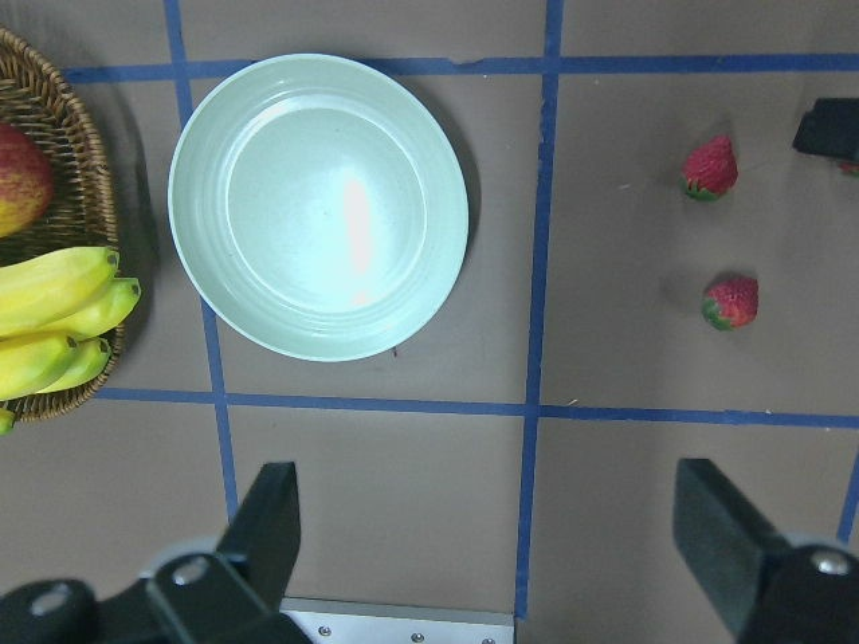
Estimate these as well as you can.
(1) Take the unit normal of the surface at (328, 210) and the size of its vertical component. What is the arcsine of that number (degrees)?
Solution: About 90°
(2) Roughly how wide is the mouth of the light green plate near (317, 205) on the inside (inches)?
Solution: About 7.2 inches
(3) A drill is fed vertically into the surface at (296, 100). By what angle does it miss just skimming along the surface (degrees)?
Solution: About 69°
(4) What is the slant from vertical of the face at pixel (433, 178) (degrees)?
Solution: About 68°
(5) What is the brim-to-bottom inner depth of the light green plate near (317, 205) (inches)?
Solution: About 0.8 inches
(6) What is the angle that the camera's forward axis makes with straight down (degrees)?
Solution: About 20°
